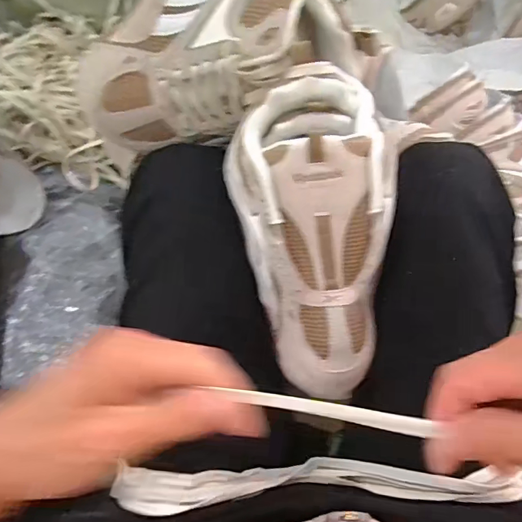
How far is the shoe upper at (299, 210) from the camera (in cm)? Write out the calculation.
Edge pixels: (269, 89), (356, 385)
True size ≈ 23.4 cm
Size in the image = sqrt((356 - 269)^2 + (385 - 89)^2) = 309 px
Focal length ≈ 440 px
Distance = focal length * true size / size in the image = 440 * 23.4 / 309 = 33.3 cm
